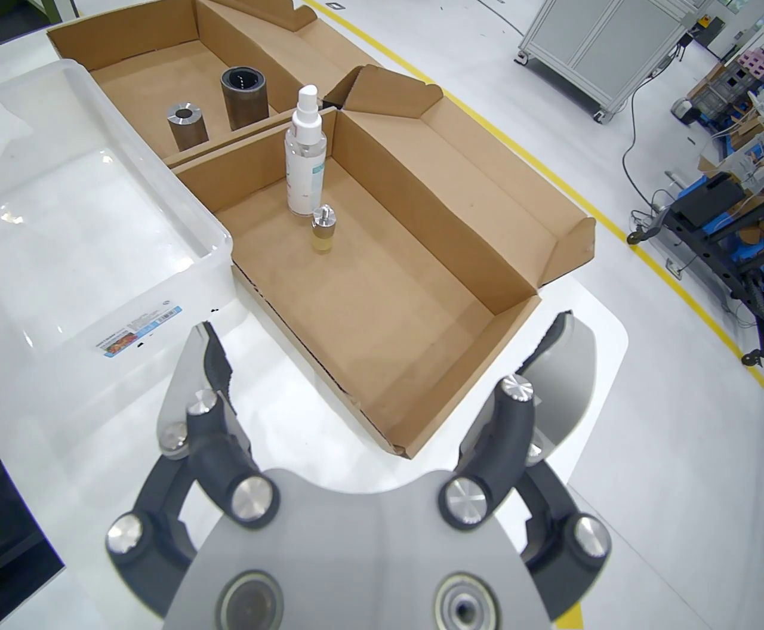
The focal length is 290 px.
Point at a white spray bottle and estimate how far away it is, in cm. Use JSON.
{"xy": [304, 161], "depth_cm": 28.2}
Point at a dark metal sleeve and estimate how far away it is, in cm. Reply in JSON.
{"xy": [244, 96], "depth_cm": 32.6}
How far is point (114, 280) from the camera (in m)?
0.28
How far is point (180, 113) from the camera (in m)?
0.32
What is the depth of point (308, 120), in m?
0.25
